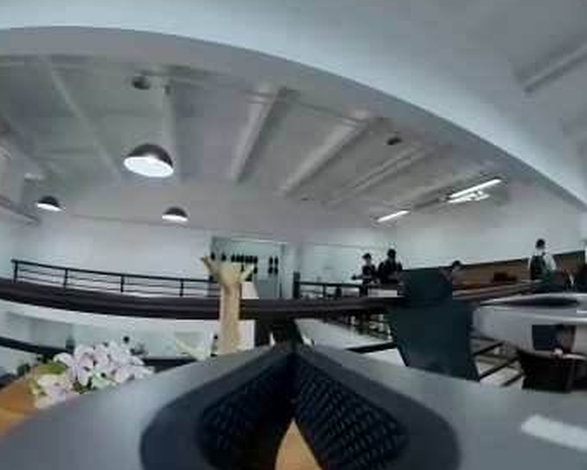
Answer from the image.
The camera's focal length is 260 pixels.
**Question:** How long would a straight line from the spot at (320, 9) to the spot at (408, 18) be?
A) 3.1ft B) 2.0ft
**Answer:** A) 3.1ft

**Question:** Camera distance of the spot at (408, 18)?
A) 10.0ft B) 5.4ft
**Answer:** B) 5.4ft

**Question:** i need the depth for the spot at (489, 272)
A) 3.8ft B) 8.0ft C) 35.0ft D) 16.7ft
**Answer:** D) 16.7ft

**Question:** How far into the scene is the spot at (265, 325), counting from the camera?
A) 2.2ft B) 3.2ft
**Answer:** B) 3.2ft

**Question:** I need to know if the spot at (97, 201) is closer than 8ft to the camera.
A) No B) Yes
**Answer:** A) No

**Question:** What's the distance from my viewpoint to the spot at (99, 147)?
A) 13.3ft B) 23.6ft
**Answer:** A) 13.3ft

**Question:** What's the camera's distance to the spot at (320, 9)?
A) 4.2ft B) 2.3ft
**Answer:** A) 4.2ft

